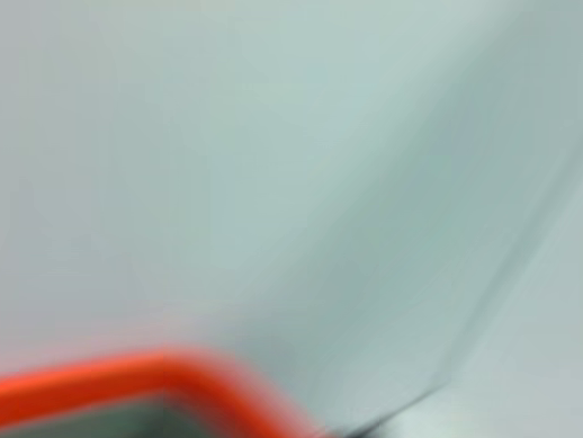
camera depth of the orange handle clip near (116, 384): 37.2 centimeters.
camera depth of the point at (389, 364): 71.3 centimeters.
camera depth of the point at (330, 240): 48.0 centimeters.
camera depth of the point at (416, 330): 71.8 centimeters.
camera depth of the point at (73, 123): 27.3 centimeters.
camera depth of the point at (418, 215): 56.6 centimeters.
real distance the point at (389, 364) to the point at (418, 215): 21.3 centimeters.
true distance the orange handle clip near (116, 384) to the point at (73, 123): 16.1 centimeters.
